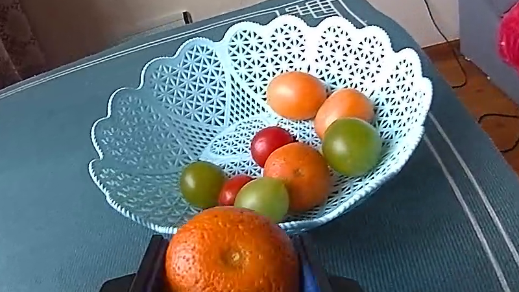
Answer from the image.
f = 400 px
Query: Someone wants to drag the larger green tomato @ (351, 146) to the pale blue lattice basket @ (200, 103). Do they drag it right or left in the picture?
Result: Left.
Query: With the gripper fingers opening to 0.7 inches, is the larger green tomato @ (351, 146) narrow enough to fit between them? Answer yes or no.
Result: No.
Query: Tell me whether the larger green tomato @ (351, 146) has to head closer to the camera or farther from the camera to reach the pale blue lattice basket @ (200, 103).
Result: Farther.
